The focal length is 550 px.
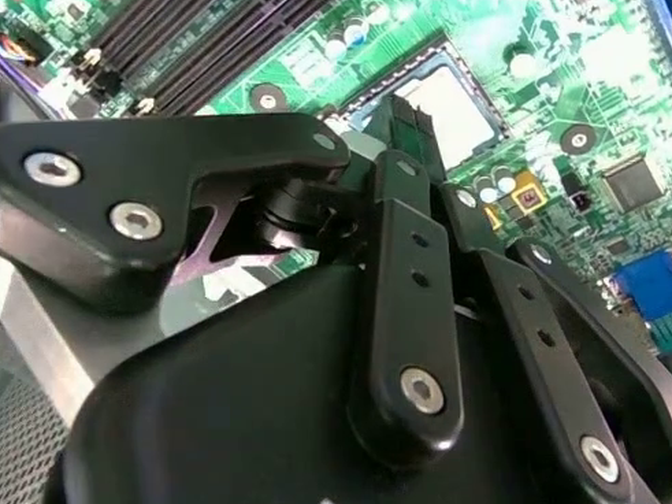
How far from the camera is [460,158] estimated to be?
0.597 ft

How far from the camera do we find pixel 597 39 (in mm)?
157

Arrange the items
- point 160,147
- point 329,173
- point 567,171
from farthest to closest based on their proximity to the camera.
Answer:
1. point 567,171
2. point 329,173
3. point 160,147

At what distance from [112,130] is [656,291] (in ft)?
0.655

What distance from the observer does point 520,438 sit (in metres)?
0.078

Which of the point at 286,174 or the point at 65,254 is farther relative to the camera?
the point at 286,174

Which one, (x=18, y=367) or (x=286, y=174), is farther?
(x=286, y=174)

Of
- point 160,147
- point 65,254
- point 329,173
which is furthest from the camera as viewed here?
point 329,173

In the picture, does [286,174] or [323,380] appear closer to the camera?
[323,380]

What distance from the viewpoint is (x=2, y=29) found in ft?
0.542

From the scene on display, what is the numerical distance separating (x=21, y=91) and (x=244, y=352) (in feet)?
0.485

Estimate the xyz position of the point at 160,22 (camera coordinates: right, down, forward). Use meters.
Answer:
(-0.051, -0.067, 0.157)

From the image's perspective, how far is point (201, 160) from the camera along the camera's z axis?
0.093 m

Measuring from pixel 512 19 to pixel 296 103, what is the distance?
72 millimetres

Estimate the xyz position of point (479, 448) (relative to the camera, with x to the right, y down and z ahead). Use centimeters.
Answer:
(2.0, 2.7, 7.4)

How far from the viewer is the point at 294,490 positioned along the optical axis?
58 mm

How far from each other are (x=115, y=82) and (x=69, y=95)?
0.014m

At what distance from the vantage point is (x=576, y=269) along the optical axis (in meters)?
0.219

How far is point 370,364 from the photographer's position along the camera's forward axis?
2.72 inches

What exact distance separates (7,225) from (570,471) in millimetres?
78

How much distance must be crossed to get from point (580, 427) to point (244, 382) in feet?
0.154

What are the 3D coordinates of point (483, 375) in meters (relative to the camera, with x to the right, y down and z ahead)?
(0.024, 0.020, 0.087)

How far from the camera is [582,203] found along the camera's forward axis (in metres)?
0.188
